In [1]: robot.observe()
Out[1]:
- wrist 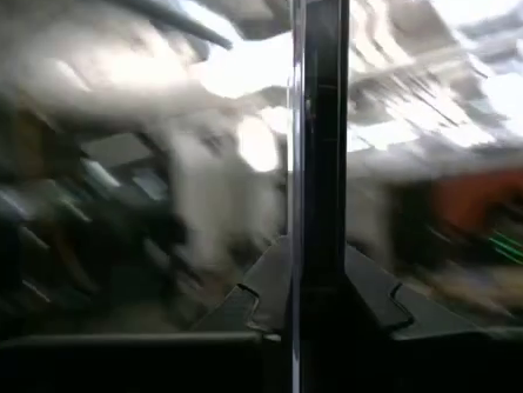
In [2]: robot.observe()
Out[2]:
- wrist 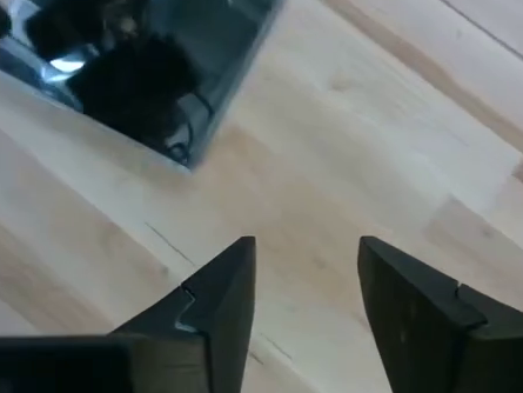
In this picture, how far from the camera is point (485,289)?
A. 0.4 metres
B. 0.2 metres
B
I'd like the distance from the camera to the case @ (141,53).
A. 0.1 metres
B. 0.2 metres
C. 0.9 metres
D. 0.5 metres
B
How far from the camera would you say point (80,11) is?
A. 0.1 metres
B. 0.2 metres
B
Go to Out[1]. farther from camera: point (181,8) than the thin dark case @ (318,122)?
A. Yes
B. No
A
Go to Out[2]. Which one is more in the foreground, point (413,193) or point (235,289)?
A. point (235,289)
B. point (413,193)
A
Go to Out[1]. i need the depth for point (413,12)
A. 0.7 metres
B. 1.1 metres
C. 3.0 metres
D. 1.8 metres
C
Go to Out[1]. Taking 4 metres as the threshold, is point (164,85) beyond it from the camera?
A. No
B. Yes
A
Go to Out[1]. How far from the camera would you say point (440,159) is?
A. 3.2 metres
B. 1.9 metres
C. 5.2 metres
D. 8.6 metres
A
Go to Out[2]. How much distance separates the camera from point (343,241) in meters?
0.2 metres
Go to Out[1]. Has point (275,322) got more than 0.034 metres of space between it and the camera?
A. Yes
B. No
A
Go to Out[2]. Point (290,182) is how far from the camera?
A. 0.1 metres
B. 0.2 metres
B
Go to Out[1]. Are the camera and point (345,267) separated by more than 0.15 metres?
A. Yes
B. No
B
